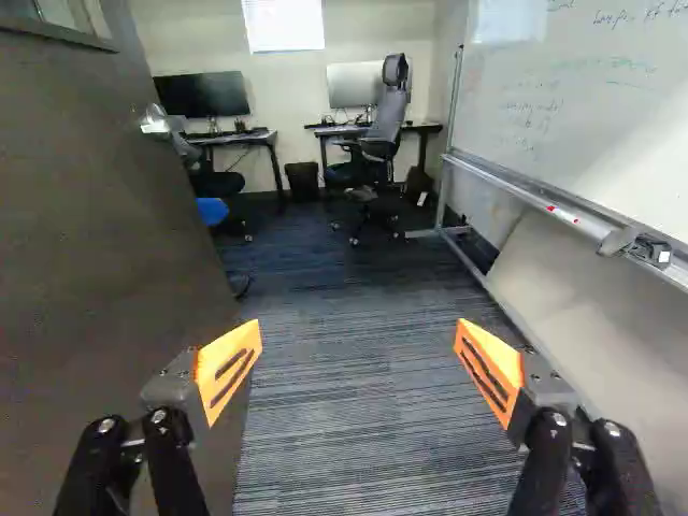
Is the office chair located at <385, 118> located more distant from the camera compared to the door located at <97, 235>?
Yes.
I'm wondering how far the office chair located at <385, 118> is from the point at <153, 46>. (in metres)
2.33 metres.
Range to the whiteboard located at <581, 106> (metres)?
0.77 metres.
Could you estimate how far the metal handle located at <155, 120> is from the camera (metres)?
0.63 metres.
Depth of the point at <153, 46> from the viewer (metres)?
2.29 metres.
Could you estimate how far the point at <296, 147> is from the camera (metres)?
2.93 metres.
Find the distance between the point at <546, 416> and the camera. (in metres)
0.10 metres.
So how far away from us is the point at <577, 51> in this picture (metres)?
0.75 metres.
